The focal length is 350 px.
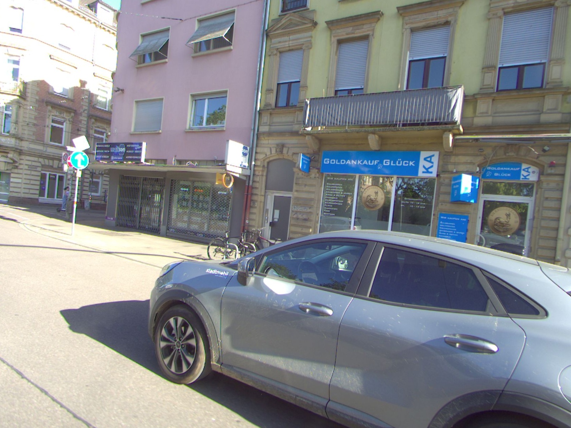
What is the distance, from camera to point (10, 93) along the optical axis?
2628 cm

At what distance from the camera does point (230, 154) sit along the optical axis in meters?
12.5

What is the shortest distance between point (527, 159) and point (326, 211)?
582 centimetres

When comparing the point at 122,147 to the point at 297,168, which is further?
the point at 122,147

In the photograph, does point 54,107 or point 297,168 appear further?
point 54,107

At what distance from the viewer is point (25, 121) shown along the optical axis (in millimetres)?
27459

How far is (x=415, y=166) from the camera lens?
33.4 ft

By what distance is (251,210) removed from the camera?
13.4 metres

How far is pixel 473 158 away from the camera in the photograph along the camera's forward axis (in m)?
9.44

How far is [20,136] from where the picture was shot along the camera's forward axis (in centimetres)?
2735

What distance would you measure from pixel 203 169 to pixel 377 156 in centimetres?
642

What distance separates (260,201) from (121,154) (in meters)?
7.08

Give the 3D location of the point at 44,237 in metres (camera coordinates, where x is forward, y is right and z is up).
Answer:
(11.77, -7.91, -0.76)

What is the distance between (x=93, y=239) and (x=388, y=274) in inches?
500

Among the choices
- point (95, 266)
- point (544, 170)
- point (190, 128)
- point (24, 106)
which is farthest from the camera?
point (24, 106)

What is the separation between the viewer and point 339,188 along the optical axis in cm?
1381

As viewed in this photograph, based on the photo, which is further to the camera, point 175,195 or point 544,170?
point 175,195

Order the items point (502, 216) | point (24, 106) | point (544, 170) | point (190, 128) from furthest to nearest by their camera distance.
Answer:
point (24, 106) → point (190, 128) → point (502, 216) → point (544, 170)

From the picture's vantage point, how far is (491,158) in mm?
9238

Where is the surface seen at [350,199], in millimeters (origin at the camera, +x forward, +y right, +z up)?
(13473, 2518, 519)

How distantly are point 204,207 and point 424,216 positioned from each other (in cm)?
946

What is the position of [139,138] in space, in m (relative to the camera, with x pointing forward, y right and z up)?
(17.34, -7.06, 3.52)

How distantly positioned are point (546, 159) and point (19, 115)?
32.9 meters
